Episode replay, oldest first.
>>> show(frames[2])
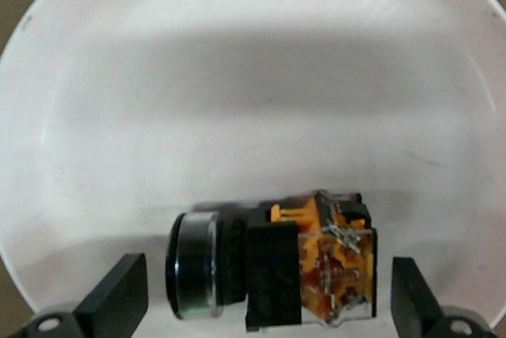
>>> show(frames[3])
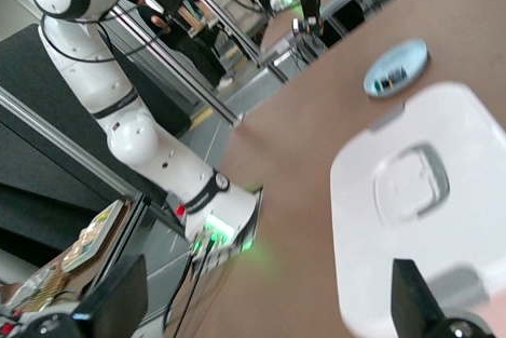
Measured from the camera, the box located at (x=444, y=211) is 17.3 in away.
